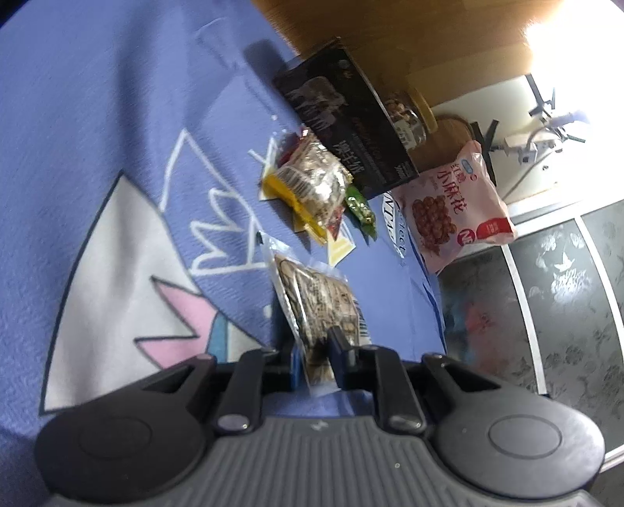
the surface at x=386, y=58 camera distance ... 15 in
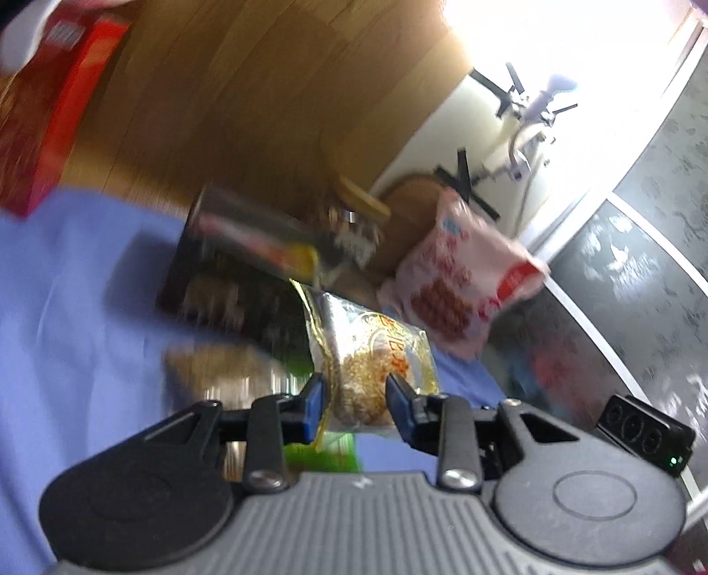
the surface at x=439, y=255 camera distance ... 20 in
